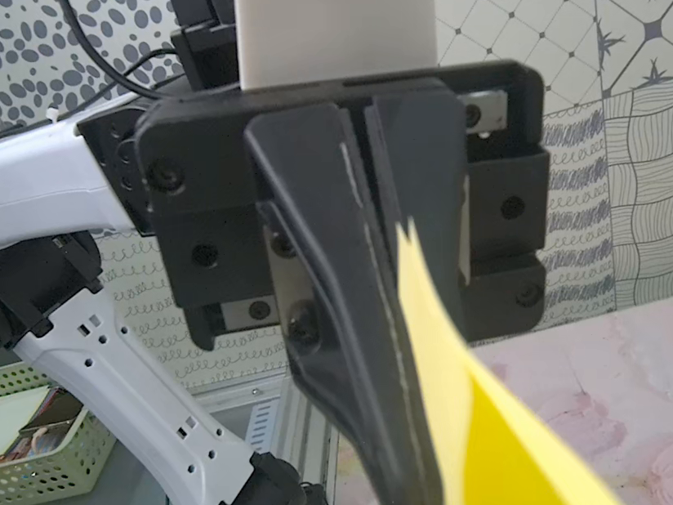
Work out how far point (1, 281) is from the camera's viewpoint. 40.1 centimetres
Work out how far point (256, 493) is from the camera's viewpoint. 48.3 centimetres
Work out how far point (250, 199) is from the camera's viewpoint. 12.7 centimetres
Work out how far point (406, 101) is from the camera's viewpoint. 11.4 centimetres
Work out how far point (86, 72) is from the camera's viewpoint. 64.2 centimetres
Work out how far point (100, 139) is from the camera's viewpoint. 27.2 centimetres
